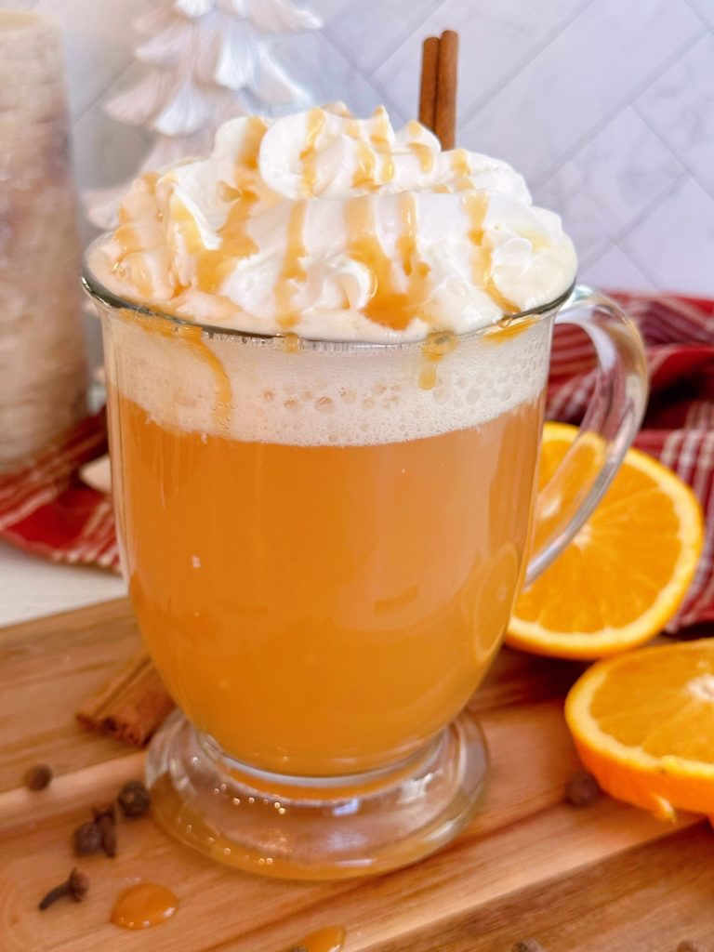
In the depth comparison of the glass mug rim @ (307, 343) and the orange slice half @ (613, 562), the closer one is the glass mug rim.
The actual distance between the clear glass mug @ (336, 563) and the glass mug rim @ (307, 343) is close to 4.8cm.
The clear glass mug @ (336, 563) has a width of 8.2cm.
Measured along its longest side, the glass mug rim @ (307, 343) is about 8.6cm.
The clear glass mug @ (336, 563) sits 33.3cm from the camera.
